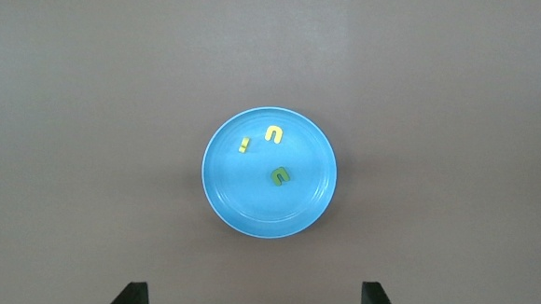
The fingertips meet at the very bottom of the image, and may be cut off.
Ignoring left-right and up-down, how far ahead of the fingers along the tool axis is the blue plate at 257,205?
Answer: I'd say 390 millimeters.
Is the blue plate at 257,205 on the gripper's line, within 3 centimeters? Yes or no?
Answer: No.
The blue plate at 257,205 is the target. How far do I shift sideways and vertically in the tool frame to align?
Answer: Shift 23 millimeters to the left and 53 millimeters down.
